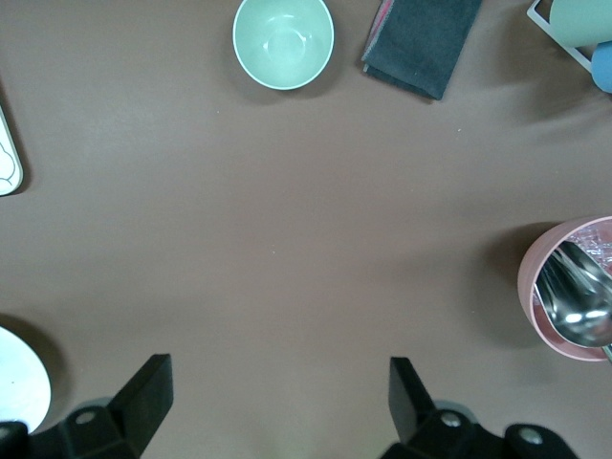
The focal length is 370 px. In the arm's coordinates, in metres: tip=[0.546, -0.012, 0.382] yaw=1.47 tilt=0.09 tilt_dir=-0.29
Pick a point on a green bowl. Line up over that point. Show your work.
Green bowl: pixel (283, 37)
Going straight down, the gripper lands at: (302, 219)
Error right in the image ≈ -0.021 m
Error up in the image ≈ 0.242 m
Image right, in the arm's axes = (cos(yaw), sin(yaw)) = (cos(1.47), sin(1.47)) = (0.101, 0.995)
Image up, in the arm's axes = (-sin(yaw), cos(yaw)) = (-0.995, 0.101)
Move = error right × image right + error up × image up = -0.021 × (0.101, 0.995) + 0.242 × (-0.995, 0.101) = (-0.243, 0.004) m
New position = tip + move = (0.546, -0.012) + (-0.243, 0.004) = (0.303, -0.008) m
Length of the move = √((-0.243)² + 0.004²) = 0.243 m
Already lined up (within 0.02 m)? 0.243 ≥ 0.02, so no
